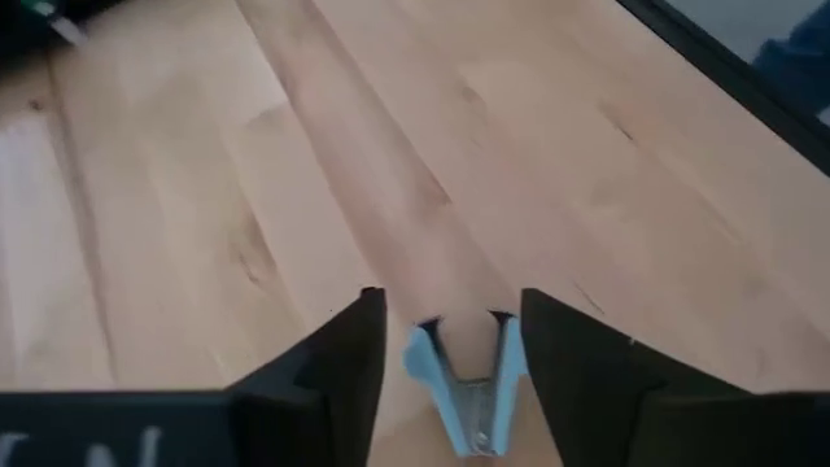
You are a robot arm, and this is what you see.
Give the along-axis distance from the fingertip plane to the light blue staple remover @ (474, 401). Use cm. No need to be exact. Reply in plain English.
4 cm forward.
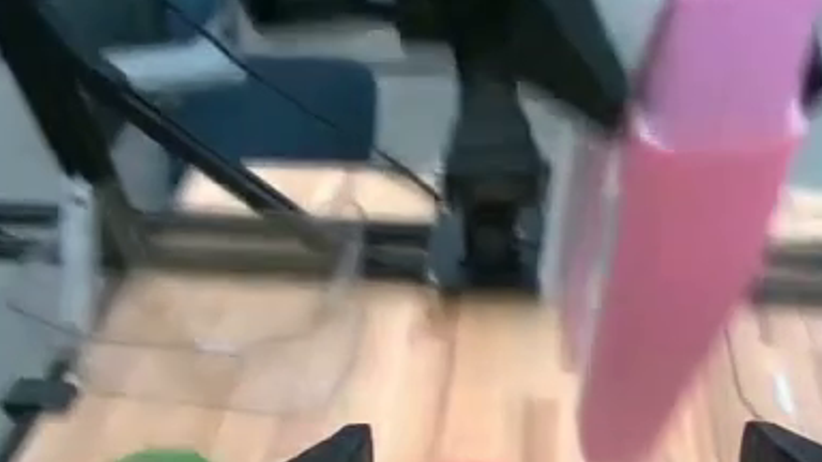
Give the along-axis distance from the fingertip plane to the pink stapler @ (709, 7). Use cm. No need to be exact. Reply in plain English.
3 cm forward.
